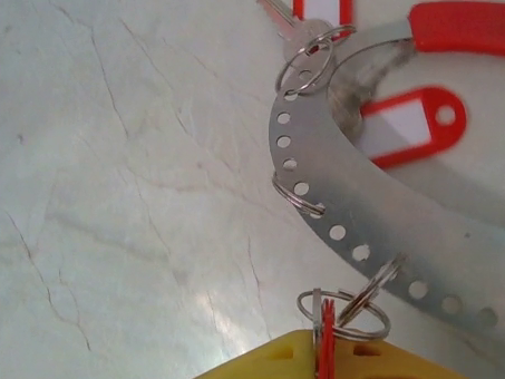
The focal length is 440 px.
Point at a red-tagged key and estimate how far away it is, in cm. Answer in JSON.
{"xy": [415, 125], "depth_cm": 13.8}
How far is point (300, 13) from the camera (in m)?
0.160
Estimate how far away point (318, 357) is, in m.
0.075
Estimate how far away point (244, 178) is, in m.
0.156
